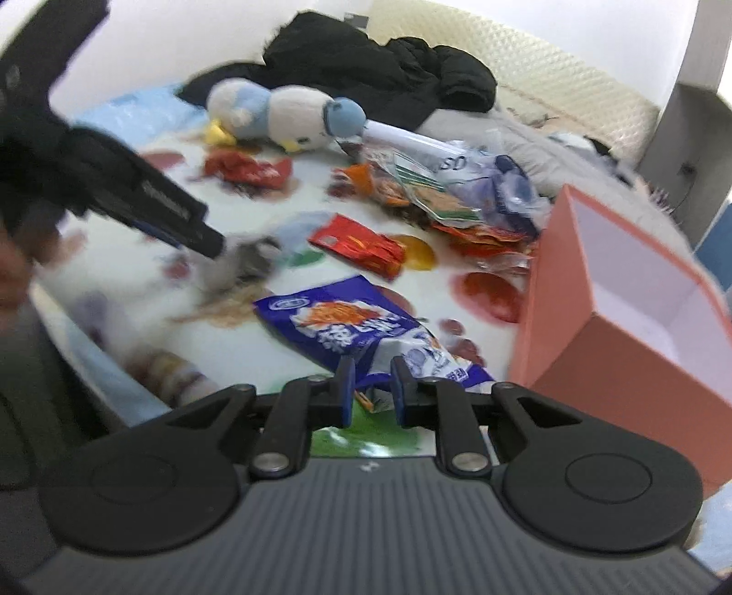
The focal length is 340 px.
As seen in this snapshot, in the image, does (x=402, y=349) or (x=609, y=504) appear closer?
(x=609, y=504)

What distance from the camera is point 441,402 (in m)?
0.084

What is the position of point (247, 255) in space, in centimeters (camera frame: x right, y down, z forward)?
(-10.2, -2.4, 26.8)

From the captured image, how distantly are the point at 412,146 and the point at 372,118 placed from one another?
148 mm

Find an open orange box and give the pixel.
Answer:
[617,366]

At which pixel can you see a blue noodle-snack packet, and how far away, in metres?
(347, 325), 0.241 metres

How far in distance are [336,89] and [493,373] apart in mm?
638

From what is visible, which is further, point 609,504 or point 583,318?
point 583,318

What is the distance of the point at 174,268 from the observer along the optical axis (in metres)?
0.267

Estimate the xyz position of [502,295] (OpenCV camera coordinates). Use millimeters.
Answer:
(151, 13, 368)

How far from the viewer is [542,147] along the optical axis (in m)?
0.720

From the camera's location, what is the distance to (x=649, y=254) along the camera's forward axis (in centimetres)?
38.6

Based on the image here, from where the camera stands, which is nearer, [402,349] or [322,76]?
[402,349]

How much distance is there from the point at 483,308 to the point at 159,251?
0.330m

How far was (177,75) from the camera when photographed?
1.129 meters

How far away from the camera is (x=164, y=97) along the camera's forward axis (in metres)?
0.657

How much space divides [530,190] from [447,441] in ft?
1.567

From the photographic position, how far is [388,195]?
0.404 metres

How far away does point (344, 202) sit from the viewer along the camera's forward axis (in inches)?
17.11
